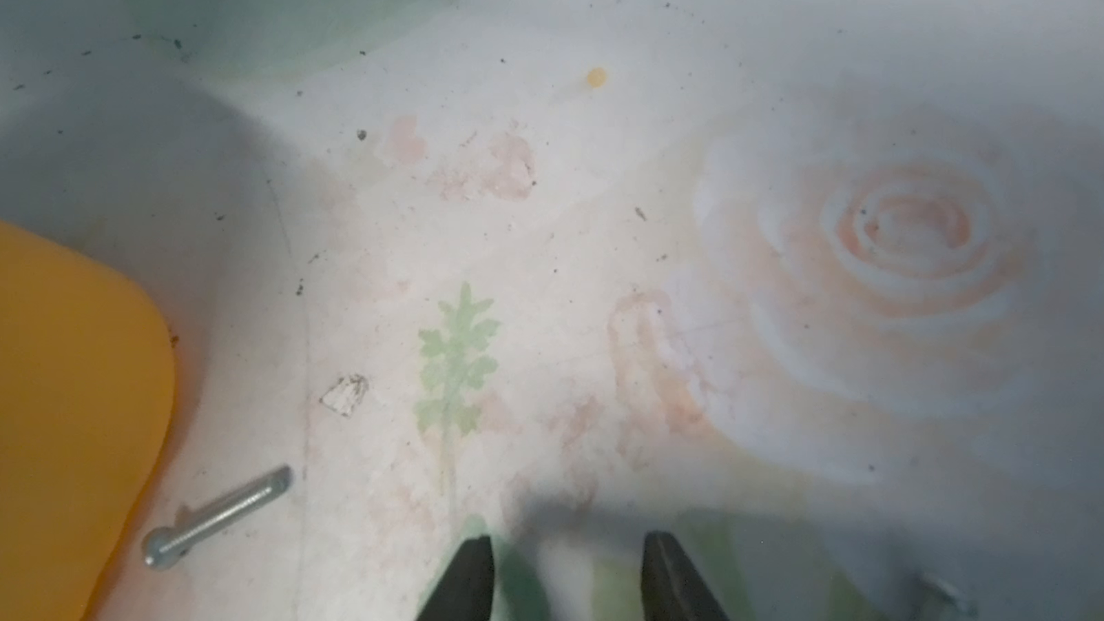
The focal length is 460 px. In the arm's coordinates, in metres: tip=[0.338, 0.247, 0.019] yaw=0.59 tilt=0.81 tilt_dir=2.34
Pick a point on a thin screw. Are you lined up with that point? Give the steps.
Thin screw: at (169, 543)
Going straight down, the gripper lands at: (565, 548)
Gap right in the picture ≈ -0.099 m
Gap up in the picture ≈ -0.002 m
Picture right, in the arm's axes = (cos(yaw), sin(yaw)) = (cos(0.59), sin(0.59)) = (0.831, 0.556)
Picture up, in the arm's axes = (-sin(yaw), cos(yaw)) = (-0.556, 0.831)
Move = gap right * picture right + gap up * picture up = -0.099 * (0.831, 0.556) + (-0.002) * (-0.556, 0.831) = (-0.081, -0.057) m
Goal = tip + move = (0.338, 0.247) + (-0.081, -0.057) = (0.257, 0.190) m
Distance to move = sqrt((-0.081)^2 + (-0.057)^2) = 0.099 m
Lined up (within 0.02 m)? 0.099 >= 0.02, so no
